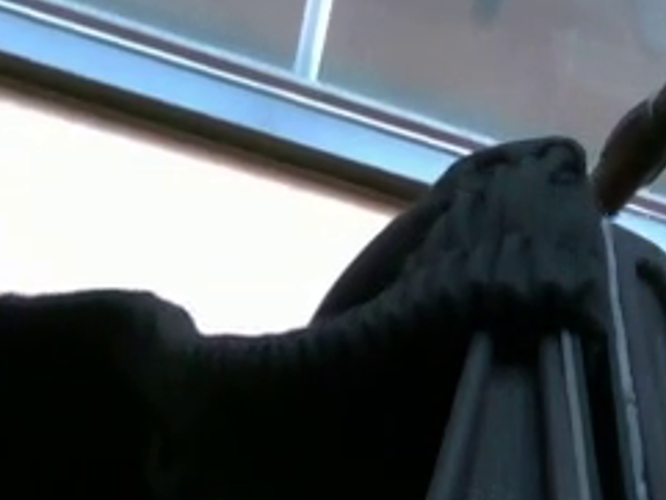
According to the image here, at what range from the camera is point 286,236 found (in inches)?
51.68

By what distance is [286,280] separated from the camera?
50.38 inches

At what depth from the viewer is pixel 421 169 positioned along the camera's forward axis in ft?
4.410

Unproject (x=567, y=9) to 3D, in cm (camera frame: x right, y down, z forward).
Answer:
(29.4, -30.0, 109.3)

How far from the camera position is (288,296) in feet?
4.162

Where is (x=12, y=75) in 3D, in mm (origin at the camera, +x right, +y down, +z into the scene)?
(-429, -237, 1352)

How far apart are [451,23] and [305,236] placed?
0.366m

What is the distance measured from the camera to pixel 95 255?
1255 mm

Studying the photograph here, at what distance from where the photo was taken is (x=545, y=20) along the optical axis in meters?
1.124

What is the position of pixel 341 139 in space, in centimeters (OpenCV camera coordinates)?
(2.0, -16.0, 134.1)

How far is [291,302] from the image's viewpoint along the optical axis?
4.147 ft

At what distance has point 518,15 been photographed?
1.128 meters

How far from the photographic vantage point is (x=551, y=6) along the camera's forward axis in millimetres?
1097
